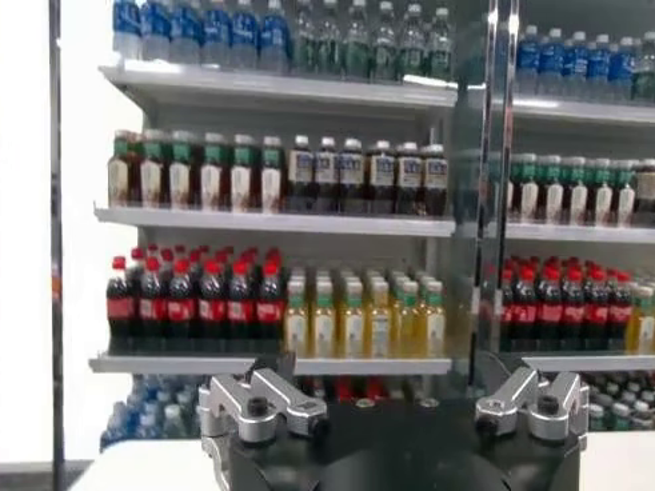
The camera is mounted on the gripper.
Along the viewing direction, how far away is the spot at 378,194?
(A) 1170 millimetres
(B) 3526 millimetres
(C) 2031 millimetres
(A) 1170 millimetres
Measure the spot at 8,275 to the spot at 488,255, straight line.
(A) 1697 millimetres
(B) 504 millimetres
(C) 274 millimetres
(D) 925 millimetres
(A) 1697 millimetres
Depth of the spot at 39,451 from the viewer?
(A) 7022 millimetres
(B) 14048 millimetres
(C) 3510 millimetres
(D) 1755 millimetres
(D) 1755 millimetres
